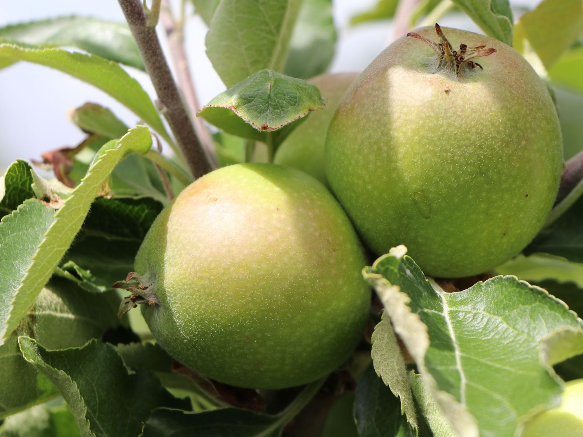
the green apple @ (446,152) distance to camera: 21.7 cm
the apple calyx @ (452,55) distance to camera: 22.2 cm
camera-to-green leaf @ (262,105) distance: 22.2 cm
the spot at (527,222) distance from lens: 22.9 cm
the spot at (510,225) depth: 22.6 cm
